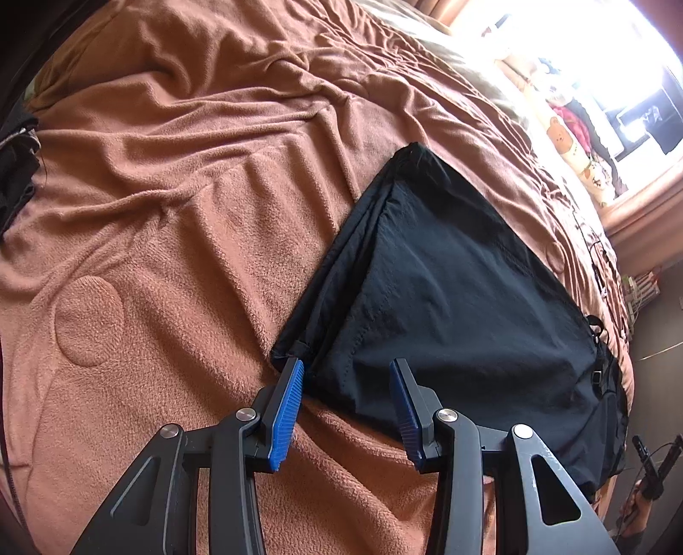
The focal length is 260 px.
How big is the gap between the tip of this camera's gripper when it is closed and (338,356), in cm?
0.5

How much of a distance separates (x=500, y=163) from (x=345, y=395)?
1.250 ft

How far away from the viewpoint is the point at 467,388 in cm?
16.0

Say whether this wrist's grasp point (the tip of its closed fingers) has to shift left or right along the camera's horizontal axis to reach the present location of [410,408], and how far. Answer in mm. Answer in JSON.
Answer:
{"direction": "right", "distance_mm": 23}

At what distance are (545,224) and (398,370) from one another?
1.266ft

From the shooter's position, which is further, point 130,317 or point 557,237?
point 557,237

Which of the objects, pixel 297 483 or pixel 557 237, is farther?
pixel 557 237

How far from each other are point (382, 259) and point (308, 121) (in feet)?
0.533

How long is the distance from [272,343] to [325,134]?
0.609 ft

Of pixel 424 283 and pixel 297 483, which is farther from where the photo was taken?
pixel 424 283

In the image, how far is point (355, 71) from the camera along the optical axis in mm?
247

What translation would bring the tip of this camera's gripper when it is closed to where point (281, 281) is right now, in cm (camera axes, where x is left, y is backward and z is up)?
(3.3, -1.0, 4.3)

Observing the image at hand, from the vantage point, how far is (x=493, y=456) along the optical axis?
60 millimetres

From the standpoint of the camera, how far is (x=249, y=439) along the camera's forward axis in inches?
2.72

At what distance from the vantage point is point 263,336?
4.85 inches

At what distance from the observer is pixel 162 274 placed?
0.115 metres

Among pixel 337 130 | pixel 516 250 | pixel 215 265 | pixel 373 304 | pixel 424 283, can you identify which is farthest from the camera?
pixel 516 250

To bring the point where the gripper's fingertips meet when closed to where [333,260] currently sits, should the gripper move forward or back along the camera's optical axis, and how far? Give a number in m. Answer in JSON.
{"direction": "forward", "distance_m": 0.026}

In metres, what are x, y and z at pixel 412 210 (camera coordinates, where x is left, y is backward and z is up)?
(-0.056, -0.197, 0.069)

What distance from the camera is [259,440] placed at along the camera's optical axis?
0.069 metres

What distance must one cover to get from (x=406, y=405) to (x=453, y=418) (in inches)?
0.70

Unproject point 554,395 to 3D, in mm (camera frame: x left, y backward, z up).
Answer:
(-223, -193, -104)

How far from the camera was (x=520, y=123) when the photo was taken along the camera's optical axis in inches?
17.80

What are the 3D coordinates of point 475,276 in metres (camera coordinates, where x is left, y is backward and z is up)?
(-0.111, -0.199, 0.017)

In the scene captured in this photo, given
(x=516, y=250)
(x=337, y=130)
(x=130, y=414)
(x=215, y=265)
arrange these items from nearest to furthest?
(x=130, y=414)
(x=215, y=265)
(x=337, y=130)
(x=516, y=250)

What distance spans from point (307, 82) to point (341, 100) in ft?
0.144

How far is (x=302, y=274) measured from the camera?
0.148 m
